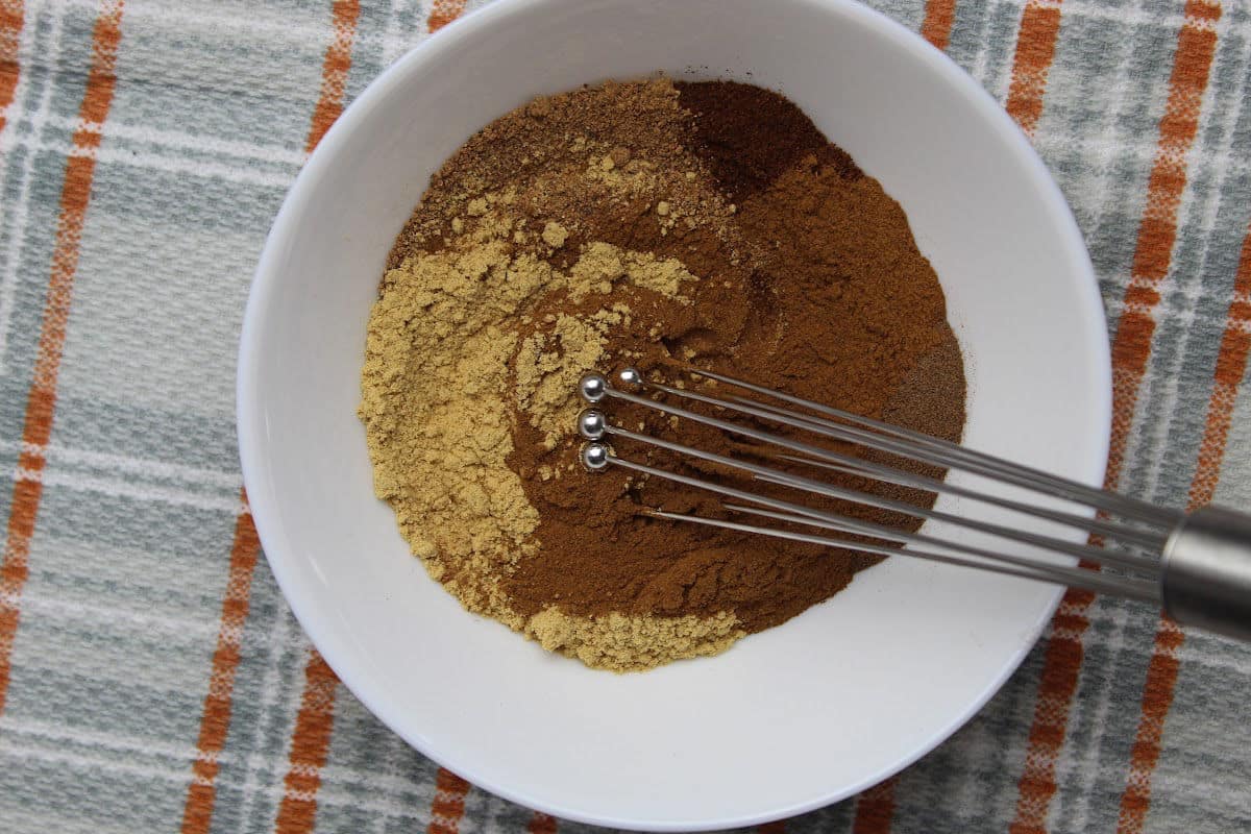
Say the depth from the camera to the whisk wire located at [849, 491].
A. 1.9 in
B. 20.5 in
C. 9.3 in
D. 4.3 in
C
